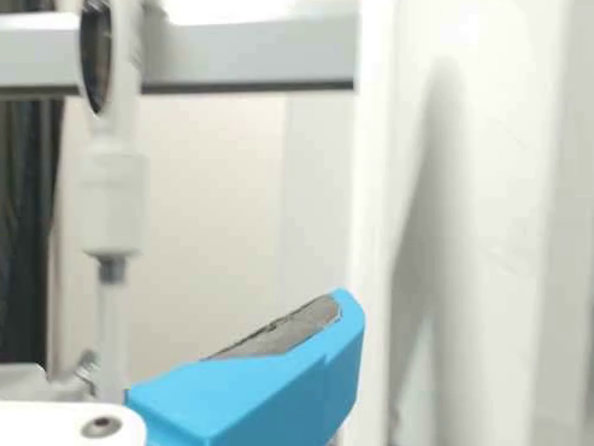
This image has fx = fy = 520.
Input: closer one? the spot at [171, 248] / the spot at [458, 37]
Output: the spot at [458, 37]
Input: At what distance from the camera does the spot at [433, 307] appear, in centimetres?
Output: ~32.0 centimeters
Input: Give the depth of the spot at [366, 439] relative to the camera. (in centimetres)
Output: ~25.1 centimeters
Input: Guess how far the spot at [247, 53] is from the lens. (in centimetres)
Output: ~30.6 centimeters
Input: Estimate the distance between the camera and the spot at [177, 110]. (in centimetres)
Output: ~115.4 centimeters
Input: Compute the norm of the vector from the spot at [458, 37] to the spot at [366, 439]. (in centimetres)
Output: ~22.5 centimeters
